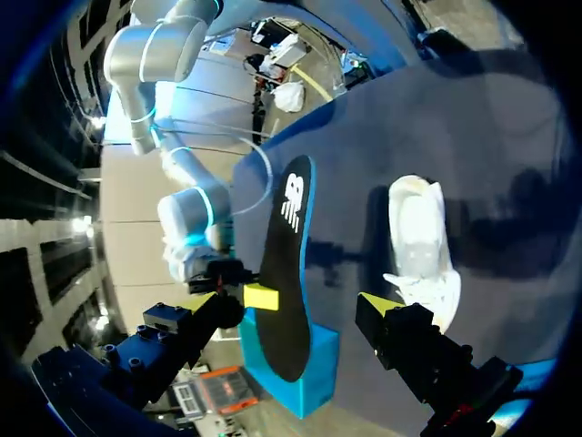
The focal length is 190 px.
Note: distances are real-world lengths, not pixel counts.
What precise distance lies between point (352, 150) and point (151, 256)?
2.169 metres

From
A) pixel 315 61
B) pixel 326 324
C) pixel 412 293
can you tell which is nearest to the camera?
pixel 412 293

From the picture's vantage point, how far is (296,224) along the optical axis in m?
0.179

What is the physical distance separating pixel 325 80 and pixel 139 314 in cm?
326.2

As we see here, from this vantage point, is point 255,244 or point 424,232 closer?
point 424,232

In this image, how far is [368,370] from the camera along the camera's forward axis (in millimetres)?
359

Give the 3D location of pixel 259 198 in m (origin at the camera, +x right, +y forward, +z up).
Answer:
(-0.119, 0.762, 0.097)

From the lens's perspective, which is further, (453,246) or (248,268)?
(248,268)

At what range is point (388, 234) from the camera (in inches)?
14.03

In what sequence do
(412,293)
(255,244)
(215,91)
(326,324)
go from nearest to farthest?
(412,293) → (326,324) → (255,244) → (215,91)

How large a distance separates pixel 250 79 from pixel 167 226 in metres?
2.813

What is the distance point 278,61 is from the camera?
1675mm

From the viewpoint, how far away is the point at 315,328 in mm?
492

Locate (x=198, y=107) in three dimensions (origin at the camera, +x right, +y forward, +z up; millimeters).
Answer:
(-1075, 1799, 1367)

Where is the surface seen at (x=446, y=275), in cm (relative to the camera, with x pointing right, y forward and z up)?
(22.0, 19.4, -7.3)

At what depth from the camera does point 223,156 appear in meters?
2.027

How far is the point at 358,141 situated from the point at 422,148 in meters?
0.158

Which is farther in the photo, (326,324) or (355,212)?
(326,324)

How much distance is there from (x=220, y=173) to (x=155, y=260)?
4.070 feet

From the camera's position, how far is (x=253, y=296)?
7.75 inches

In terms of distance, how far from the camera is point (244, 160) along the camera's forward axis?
34.86 inches

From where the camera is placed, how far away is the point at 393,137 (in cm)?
33.3

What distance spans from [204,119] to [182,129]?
0.998ft
